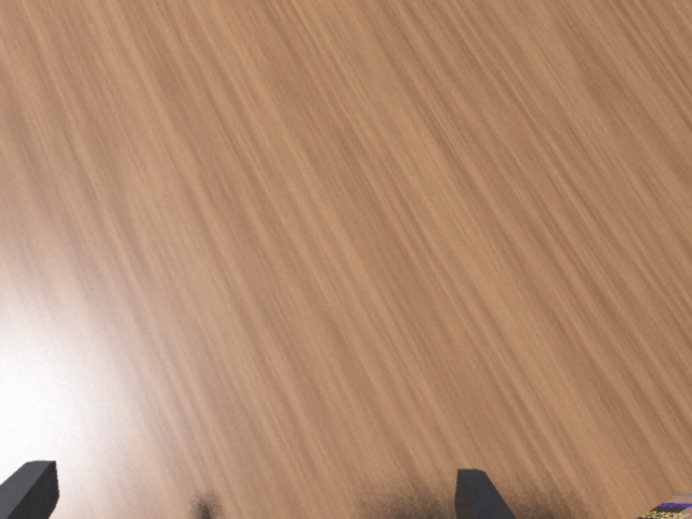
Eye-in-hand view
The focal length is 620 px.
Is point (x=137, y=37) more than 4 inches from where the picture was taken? Yes.
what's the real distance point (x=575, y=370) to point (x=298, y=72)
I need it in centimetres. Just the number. 13.6
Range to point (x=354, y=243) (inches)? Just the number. 7.8
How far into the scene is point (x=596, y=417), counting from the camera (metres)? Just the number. 0.195
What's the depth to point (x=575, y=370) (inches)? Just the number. 7.8
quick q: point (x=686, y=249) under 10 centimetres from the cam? No.
